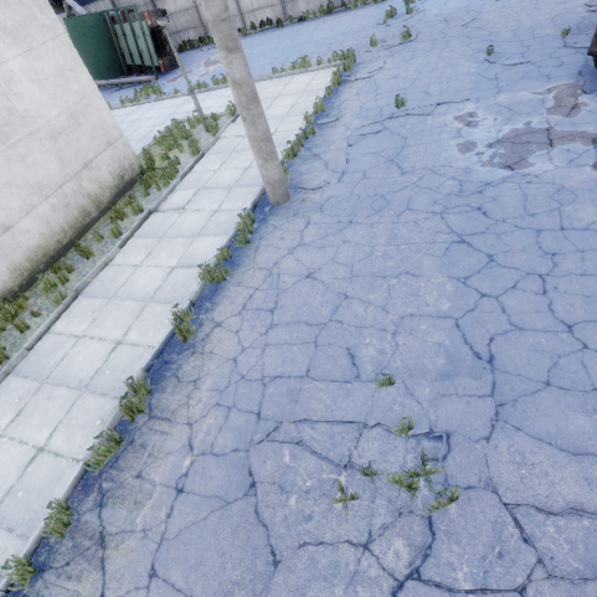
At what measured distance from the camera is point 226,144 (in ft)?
40.4

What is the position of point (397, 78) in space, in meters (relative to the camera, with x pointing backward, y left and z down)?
(-12.33, -3.08, -6.85)

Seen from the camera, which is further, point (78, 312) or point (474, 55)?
point (474, 55)

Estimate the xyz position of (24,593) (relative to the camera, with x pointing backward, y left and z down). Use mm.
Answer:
(-4528, 3146, 3380)

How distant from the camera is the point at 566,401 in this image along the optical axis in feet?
14.7

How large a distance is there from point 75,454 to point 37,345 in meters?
3.07

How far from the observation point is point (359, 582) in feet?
12.6

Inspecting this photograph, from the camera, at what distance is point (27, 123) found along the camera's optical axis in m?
9.00

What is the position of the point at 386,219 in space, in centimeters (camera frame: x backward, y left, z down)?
(-759, -167, -152)

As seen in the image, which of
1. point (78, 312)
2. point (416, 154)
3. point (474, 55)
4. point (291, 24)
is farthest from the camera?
point (291, 24)

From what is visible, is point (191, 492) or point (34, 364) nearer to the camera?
point (191, 492)

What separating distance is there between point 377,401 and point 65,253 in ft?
29.4

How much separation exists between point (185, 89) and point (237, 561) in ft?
63.6

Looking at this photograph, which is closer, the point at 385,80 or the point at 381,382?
the point at 381,382

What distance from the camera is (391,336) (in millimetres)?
5687

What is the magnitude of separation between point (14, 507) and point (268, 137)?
7376 millimetres

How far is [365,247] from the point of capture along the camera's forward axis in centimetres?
717

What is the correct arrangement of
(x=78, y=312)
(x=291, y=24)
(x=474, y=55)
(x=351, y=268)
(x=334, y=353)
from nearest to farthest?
(x=334, y=353) < (x=351, y=268) < (x=78, y=312) < (x=474, y=55) < (x=291, y=24)

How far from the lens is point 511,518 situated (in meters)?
3.88

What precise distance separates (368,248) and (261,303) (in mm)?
2143

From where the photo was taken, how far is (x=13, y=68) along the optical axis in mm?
8624

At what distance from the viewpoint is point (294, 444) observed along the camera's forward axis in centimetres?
483

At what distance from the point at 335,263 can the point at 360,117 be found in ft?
20.0
